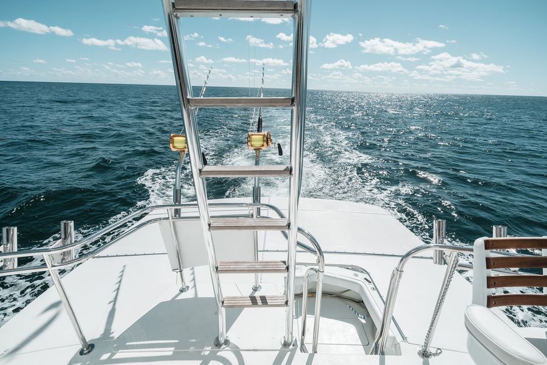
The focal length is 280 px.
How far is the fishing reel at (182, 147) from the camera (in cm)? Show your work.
Edges: (169, 142), (207, 160)
Actual size ≈ 31.9 cm
Size in the image = sqrt((207 - 169)^2 + (160 - 142)^2) = 42 px
Depth = focal length * actual size / size in the image = 280 * 31.9 / 42 = 212.7 cm
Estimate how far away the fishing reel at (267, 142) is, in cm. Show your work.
Edges: (247, 137), (281, 145)
Actual size ≈ 22.9 cm
Size in the image = sqrt((281 - 247)^2 + (145 - 137)^2) = 35 px
Depth = focal length * actual size / size in the image = 280 * 22.9 / 35 = 183.2 cm
